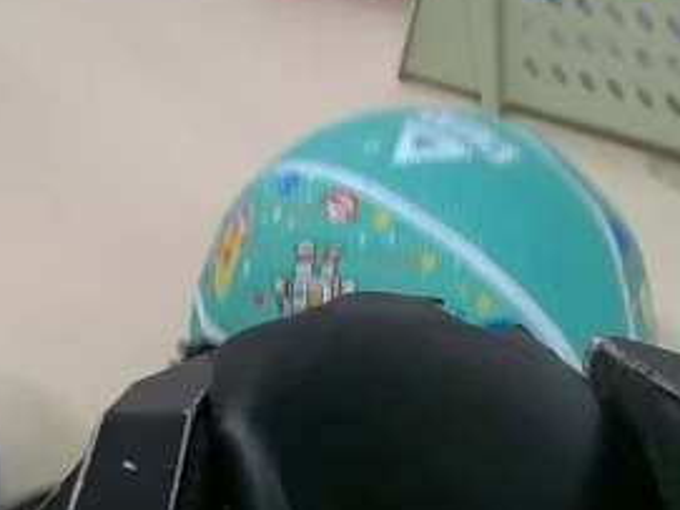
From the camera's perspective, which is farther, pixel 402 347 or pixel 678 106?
pixel 678 106

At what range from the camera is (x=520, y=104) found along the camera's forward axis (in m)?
0.644

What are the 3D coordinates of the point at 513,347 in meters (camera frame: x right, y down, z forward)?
(0.016, 0.009, 0.090)

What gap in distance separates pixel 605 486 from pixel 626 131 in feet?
1.871

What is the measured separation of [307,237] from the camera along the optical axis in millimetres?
328

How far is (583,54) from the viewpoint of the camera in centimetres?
60.8

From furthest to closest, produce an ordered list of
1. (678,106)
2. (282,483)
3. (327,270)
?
(678,106), (327,270), (282,483)

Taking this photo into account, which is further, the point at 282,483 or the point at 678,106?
the point at 678,106

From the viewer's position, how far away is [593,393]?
91mm

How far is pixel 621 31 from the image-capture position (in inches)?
23.24

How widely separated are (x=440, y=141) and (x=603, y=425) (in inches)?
10.33

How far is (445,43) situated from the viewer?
25.78 inches

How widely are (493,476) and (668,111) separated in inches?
22.26

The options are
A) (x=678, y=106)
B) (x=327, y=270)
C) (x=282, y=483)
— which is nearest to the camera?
(x=282, y=483)

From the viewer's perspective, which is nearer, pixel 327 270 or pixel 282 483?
pixel 282 483

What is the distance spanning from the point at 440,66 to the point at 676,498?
23.95 inches

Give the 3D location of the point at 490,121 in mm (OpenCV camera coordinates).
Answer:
(54, -47, 356)

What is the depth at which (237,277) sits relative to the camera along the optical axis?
1.117ft

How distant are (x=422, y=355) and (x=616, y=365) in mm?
19

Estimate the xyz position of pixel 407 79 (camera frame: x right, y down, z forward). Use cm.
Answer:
(4.7, -12.0, 68.6)

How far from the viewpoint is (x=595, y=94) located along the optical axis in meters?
0.616

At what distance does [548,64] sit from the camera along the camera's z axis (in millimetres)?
622
